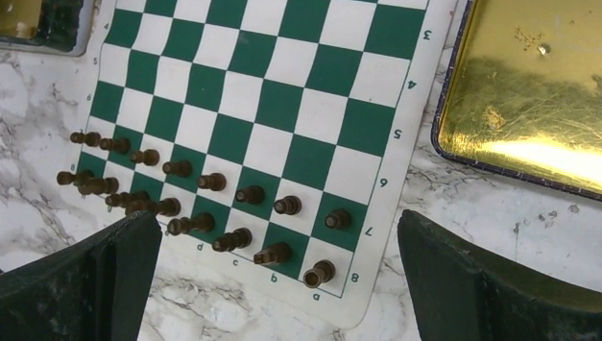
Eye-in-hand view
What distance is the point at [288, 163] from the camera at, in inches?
It's about 13.2 inches away.
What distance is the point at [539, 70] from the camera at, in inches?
It's about 10.6 inches away.
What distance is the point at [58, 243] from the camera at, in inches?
It's about 17.0 inches away.
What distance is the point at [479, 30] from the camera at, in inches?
It's about 11.2 inches away.
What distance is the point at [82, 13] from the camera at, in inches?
It's about 16.0 inches away.
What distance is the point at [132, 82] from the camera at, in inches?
It's about 15.6 inches away.
